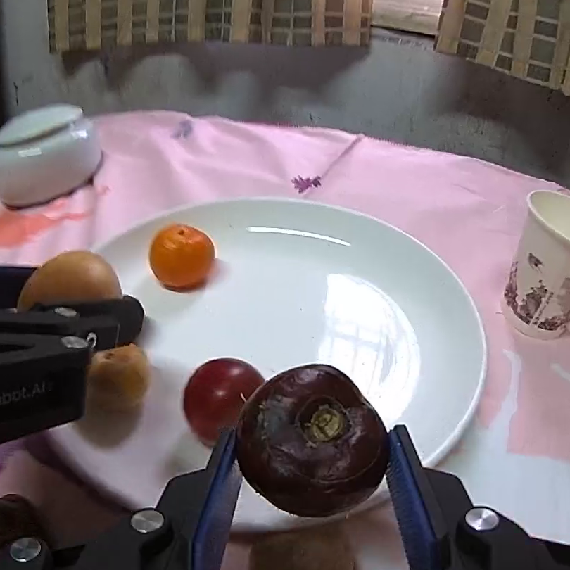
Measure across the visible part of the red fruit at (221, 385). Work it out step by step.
True size ≈ 3.9 cm
Endpoints: (191, 430), (240, 359)
Size in the image = √((240 − 191)² + (430 − 359)²) = 86 px
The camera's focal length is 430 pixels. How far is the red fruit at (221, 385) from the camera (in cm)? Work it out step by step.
Depth = focal length × true size ÷ size in the image = 430 × 3.9 ÷ 86 = 19.5 cm
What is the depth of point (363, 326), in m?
0.265
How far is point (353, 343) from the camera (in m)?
0.255
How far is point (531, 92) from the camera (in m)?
0.743
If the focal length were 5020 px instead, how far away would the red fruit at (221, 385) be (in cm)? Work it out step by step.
Depth = focal length × true size ÷ size in the image = 5020 × 3.9 ÷ 86 = 227.7 cm
